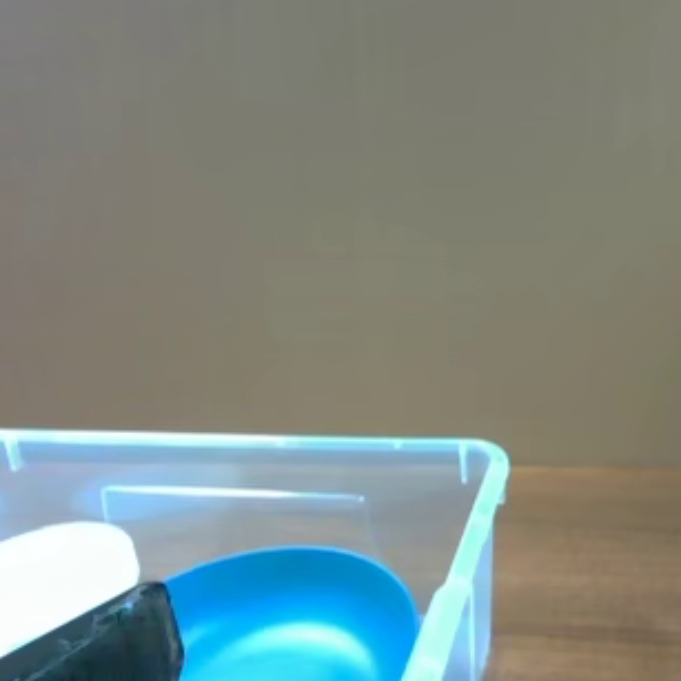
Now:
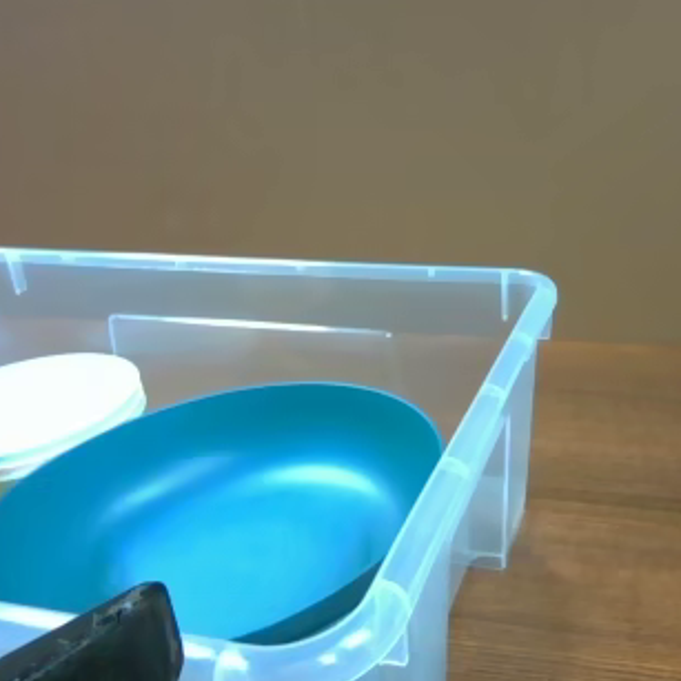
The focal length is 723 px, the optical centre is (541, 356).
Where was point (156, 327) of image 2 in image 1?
[145, 498]
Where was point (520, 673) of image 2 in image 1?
out of view
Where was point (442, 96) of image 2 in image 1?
[399, 257]
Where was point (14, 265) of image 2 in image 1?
[11, 446]
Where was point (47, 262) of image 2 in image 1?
[42, 442]
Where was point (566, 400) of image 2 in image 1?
[523, 530]
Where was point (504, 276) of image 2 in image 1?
[462, 447]
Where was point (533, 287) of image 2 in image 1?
[488, 457]
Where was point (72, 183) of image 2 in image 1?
[51, 339]
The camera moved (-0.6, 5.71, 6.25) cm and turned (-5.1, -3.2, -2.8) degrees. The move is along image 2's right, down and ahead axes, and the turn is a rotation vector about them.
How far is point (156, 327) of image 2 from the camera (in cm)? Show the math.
Match in image 1: (145, 498)
Lens distortion: small
Corrected for the turn = (145, 498) rotated by (5.1, 3.2, 2.8) degrees = (196, 411)
Disparity in y = 411 - 327 = 84 px
Pixels from centre = 411 - 356 = 55 px
Depth = (focal length * move down - pixels from centre * move ahead) / disparity = (723 * 5.71 - 55 * 6.25) / 84 = (4128.33 - 343.75) / 84 = 3784.58 / 84 = 45.1 cm
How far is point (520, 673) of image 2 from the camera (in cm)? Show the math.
Match in image 1: out of view, so can't triangulate
Depth ~ 31.7 cm
